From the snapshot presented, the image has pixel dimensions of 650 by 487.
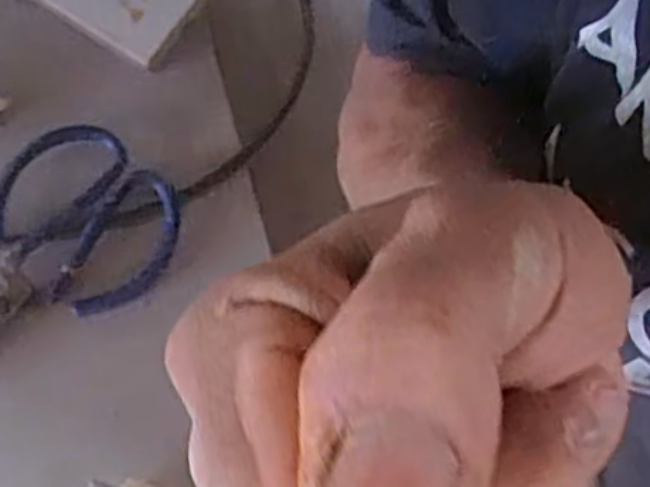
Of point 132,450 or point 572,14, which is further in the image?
point 132,450

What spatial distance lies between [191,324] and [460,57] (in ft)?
0.65

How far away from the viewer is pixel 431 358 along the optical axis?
0.397 ft

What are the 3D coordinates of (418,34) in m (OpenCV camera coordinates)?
(0.036, -0.080, 0.349)

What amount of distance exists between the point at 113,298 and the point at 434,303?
424 millimetres

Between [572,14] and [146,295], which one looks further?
[146,295]

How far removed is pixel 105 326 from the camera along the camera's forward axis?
52.2 cm

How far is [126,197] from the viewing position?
20.88 inches

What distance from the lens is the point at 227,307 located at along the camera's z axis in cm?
16.2

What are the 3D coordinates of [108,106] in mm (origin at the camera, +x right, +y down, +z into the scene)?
(-130, -82, 549)

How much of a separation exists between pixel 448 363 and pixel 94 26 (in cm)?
48.3

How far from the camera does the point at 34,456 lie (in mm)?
511

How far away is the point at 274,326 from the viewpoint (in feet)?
0.51

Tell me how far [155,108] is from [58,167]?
67mm

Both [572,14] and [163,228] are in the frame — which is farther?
[163,228]

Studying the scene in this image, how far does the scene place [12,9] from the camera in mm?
564

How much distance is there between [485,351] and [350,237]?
0.05 m

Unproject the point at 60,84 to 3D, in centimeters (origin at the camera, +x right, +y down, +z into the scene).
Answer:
(-15.9, -9.6, 55.1)

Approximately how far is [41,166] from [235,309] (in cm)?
40.7

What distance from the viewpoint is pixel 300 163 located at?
55.1 cm

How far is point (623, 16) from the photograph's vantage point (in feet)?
0.84
